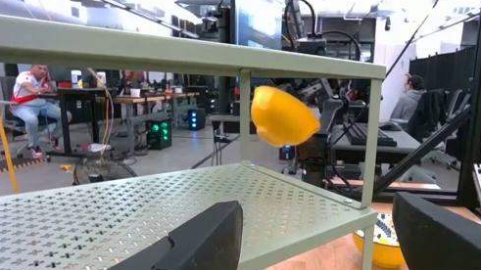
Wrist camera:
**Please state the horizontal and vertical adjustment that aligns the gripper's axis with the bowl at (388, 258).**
Right 14 centimeters / down 25 centimeters

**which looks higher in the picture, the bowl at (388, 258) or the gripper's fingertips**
The gripper's fingertips

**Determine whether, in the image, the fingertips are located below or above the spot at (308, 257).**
Above

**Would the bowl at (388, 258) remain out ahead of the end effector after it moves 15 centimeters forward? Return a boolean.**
True

